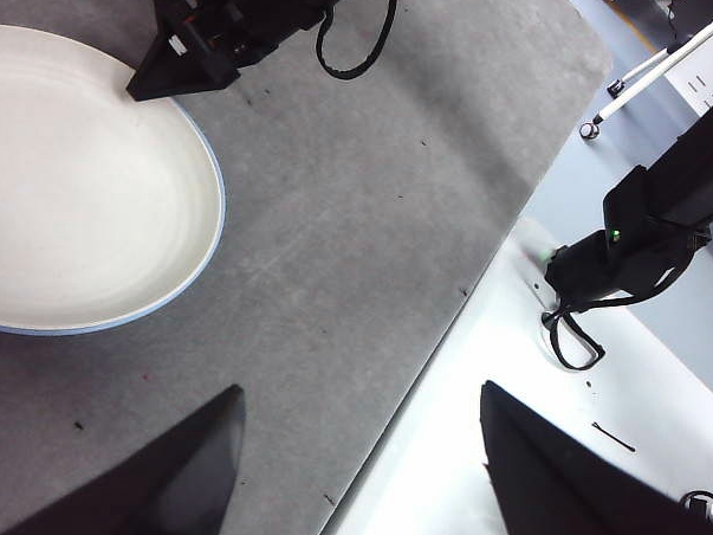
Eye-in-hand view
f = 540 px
Query: The point at column 246, row 285 and the point at column 464, row 298: which one is nearer to the camera?
Result: Of the point at column 246, row 285 and the point at column 464, row 298, the camera is closer to the point at column 246, row 285.
Query: Which lies at the greater depth: the point at column 151, row 373 or the desk @ column 331, row 220?
Result: Measured from the camera, the farther of the point at column 151, row 373 and the desk @ column 331, row 220 is the desk @ column 331, row 220.
Query: Estimate depth: the white plate @ column 72, row 185. Measure in centimetres. Round it.
Result: In camera coordinates, the white plate @ column 72, row 185 has a depth of 34 centimetres.
Query: Which has more distance from the camera: the point at column 486, row 98 or the point at column 193, row 419?
Result: Given the point at column 193, row 419 and the point at column 486, row 98, the farther one from the lens is the point at column 486, row 98.
Query: What's the depth to the point at column 646, row 348, in centimetres? Round it.
Result: The z-distance from the camera to the point at column 646, row 348 is 58 centimetres.
Query: In this picture, how far from the camera is the point at column 8, row 263, in centimetres? Round it.
Result: The estimated depth of the point at column 8, row 263 from the camera is 31 centimetres.
Query: Report the point-to-point distance between the desk @ column 331, row 220 and the white plate @ column 72, row 185. Measure in centimetres. Round it.
Result: Measured point to point, the desk @ column 331, row 220 and the white plate @ column 72, row 185 are 19 centimetres apart.
